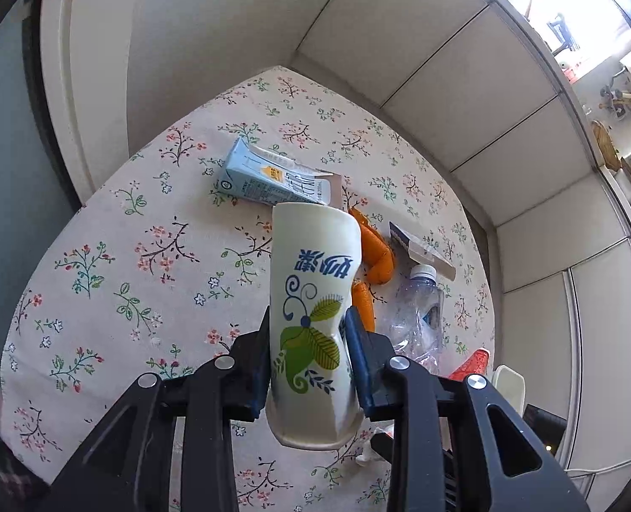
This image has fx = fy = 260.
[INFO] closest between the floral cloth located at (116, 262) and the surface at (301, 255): the surface at (301, 255)
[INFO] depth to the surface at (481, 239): 1074 mm
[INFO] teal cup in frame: no
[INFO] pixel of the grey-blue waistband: not visible
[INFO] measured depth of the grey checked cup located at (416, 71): grey checked cup not visible
